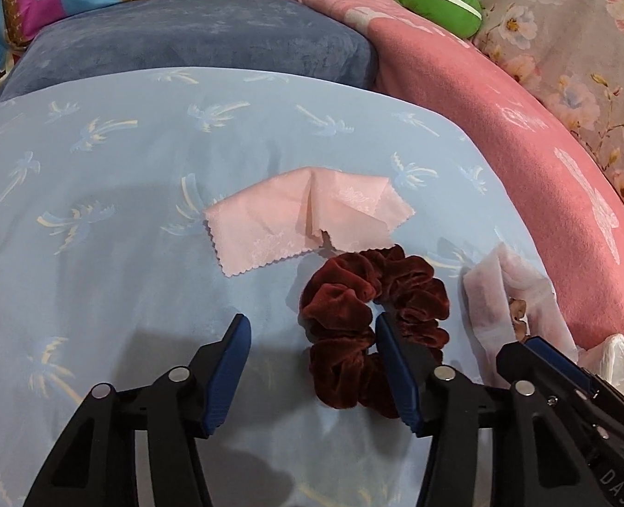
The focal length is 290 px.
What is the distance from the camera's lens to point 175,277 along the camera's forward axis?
0.126 meters

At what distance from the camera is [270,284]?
138 millimetres

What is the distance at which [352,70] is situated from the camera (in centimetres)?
48.8

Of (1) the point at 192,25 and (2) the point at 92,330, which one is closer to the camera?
(2) the point at 92,330

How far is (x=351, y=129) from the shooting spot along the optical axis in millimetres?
225

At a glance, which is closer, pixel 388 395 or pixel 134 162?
pixel 388 395

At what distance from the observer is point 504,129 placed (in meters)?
0.319

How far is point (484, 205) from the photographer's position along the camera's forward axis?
0.232m

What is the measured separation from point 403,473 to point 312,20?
685mm

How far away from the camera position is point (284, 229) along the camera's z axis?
5.86 inches

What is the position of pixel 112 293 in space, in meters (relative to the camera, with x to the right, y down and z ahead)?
(-0.096, 0.020, 0.112)

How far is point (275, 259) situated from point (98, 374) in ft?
0.348

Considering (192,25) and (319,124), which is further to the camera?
(192,25)

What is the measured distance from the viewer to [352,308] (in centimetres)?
11.4

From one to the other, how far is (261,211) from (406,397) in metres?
0.112

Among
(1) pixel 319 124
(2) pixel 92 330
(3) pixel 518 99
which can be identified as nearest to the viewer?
(2) pixel 92 330

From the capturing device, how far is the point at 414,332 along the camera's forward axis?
0.408 ft

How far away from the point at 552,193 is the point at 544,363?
1.098 feet

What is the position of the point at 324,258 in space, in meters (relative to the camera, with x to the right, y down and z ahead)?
(0.007, 0.003, 0.154)

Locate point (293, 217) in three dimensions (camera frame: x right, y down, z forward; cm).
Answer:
(-1.0, -1.9, 15.2)

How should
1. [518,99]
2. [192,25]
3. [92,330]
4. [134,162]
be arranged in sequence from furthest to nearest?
[518,99] > [192,25] > [134,162] > [92,330]

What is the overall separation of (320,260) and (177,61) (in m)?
0.364

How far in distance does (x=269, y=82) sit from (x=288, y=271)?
0.197 m
